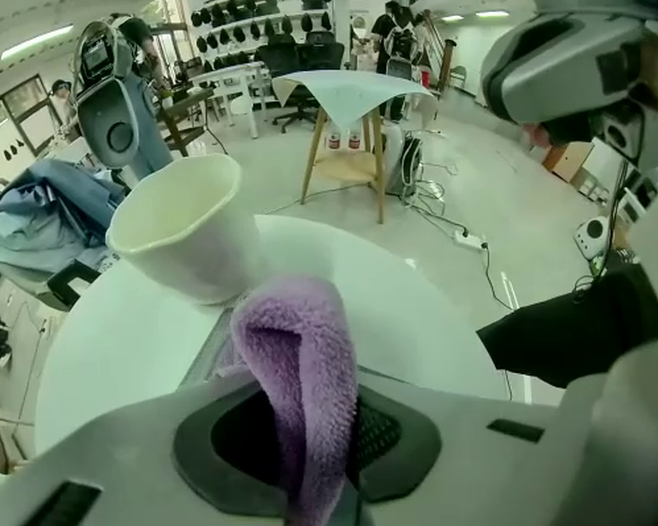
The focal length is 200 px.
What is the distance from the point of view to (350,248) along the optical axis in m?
0.19

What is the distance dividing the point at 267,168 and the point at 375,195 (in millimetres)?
919

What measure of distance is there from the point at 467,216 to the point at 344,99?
1.21m

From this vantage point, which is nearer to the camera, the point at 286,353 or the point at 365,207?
the point at 286,353

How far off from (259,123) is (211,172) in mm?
2851

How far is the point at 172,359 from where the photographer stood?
0.391ft

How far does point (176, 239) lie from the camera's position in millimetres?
78

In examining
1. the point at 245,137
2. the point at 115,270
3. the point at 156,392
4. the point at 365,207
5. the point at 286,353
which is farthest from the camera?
the point at 245,137

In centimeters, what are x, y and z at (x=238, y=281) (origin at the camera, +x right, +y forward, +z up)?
(-6.8, 13.9, -1.4)

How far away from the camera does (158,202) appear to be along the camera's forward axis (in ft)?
0.40

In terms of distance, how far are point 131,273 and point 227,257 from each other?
0.532 ft

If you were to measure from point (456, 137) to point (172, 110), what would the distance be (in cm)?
315.5

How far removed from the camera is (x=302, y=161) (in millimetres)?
1584

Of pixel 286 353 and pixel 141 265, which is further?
pixel 141 265

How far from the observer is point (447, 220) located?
1241mm

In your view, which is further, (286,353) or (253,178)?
(253,178)

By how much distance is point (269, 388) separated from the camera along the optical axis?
0.06 meters

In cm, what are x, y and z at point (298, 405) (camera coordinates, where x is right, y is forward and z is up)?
(-1.0, 6.3, -5.3)

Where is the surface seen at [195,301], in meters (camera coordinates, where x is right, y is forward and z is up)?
(-0.109, 0.139, -0.032)

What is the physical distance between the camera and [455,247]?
3.656 ft

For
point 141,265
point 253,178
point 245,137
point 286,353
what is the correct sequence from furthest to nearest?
point 245,137, point 253,178, point 141,265, point 286,353

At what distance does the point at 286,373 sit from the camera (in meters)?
0.06

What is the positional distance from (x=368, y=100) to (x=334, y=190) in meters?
0.82
